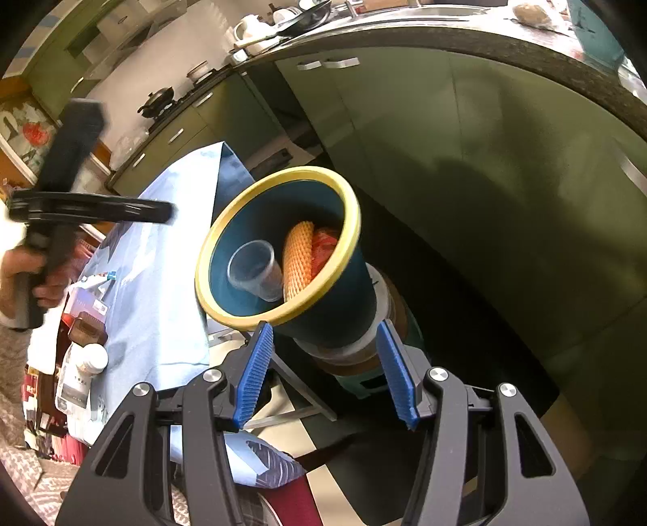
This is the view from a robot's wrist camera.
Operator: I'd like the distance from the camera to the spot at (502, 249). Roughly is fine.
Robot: 42 cm
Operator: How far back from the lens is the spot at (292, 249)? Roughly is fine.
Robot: 37 cm
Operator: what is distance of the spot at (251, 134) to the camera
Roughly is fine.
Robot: 164 cm
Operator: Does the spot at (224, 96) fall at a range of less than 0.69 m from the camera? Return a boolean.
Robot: false
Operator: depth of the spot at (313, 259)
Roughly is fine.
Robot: 36 cm
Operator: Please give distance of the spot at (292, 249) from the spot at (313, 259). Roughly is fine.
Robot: 4 cm
